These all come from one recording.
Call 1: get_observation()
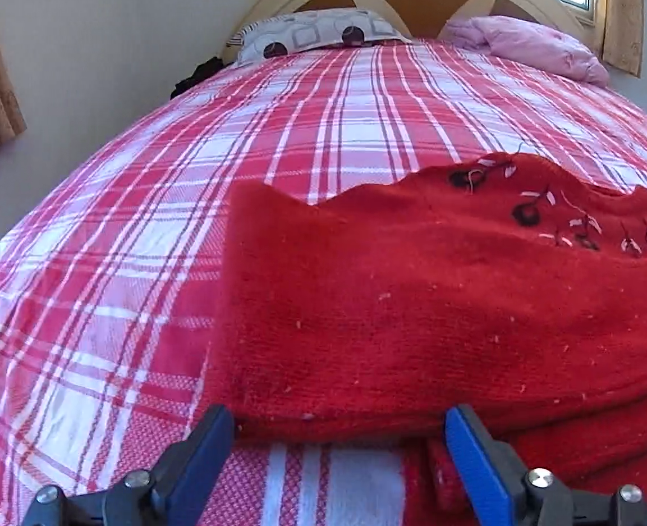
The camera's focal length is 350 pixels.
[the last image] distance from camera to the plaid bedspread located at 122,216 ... 29.3 cm
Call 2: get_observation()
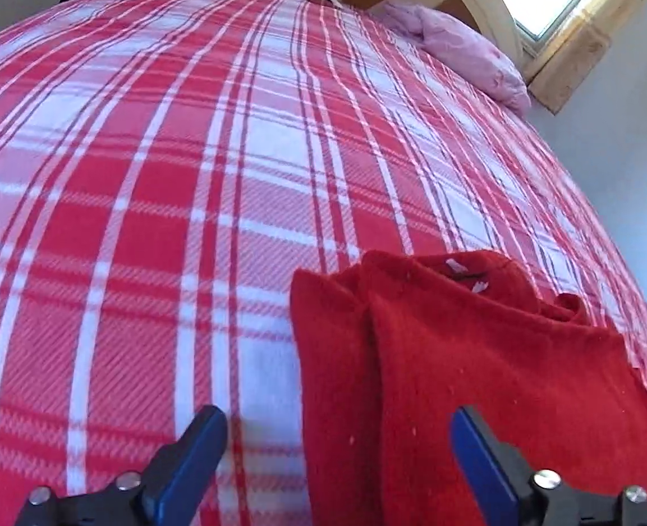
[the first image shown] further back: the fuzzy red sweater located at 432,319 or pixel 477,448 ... the fuzzy red sweater located at 432,319
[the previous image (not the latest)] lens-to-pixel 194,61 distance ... 152.7 cm
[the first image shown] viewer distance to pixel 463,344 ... 12.3 cm
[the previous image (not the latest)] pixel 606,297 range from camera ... 14.2 cm
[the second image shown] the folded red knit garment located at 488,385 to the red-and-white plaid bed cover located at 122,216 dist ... 19.8 cm
